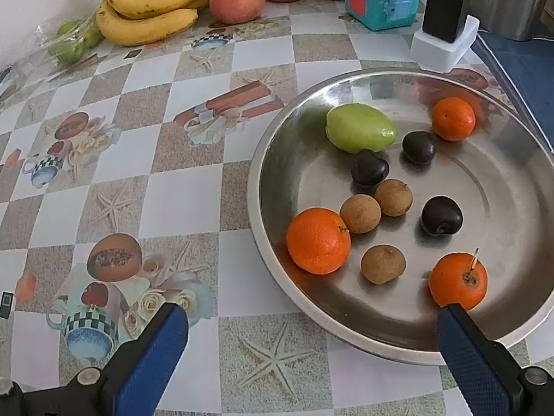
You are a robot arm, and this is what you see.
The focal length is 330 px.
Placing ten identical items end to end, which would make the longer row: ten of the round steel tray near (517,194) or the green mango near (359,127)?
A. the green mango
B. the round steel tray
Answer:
B. the round steel tray
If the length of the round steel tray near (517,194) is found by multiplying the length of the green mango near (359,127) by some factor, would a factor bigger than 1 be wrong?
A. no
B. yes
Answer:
A. no
